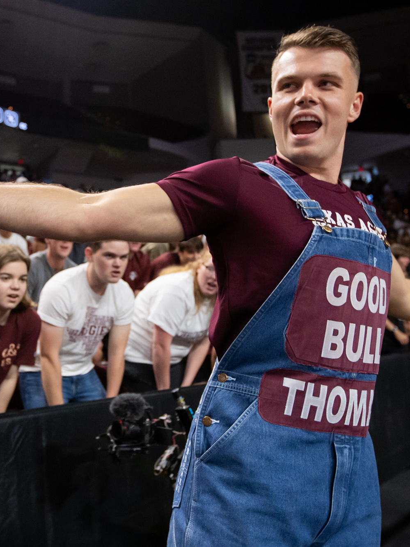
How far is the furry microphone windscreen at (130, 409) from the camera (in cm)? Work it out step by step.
Edge pixels: (109, 407), (152, 407)
True size ≈ 18.2 cm
Size in the image = 152 − 109 = 43 px
Focal length ≈ 530 px
Distance from the camera = focal length × true size ÷ size in the image = 530 × 18.2 ÷ 43 = 224.3 cm
